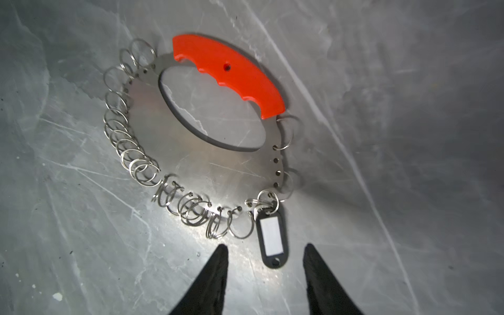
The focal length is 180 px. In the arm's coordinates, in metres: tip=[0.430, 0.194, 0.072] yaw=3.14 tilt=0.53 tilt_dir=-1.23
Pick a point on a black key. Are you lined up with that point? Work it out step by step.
Black key: pixel (270, 239)
Where the gripper would land: (274, 218)
Offset right in the image ≈ -0.004 m
Offset up in the image ≈ -0.017 m
Image right, in the arm's axes = (cos(yaw), sin(yaw)) = (cos(3.14), sin(3.14)) = (-1.000, 0.002)
Image up, in the arm's axes = (-sin(yaw), cos(yaw)) = (-0.002, -1.000)
Move = offset right * image right + offset up * image up = -0.004 * (-1.000, 0.002) + (-0.017) * (-0.002, -1.000) = (0.004, 0.017) m
Target = tip + move = (0.430, 0.194) + (0.004, 0.017) = (0.434, 0.211) m
Distance to move = sqrt(0.004^2 + 0.017^2) = 0.017 m
Lined up (within 0.02 m)? 0.017 < 0.02, so yes
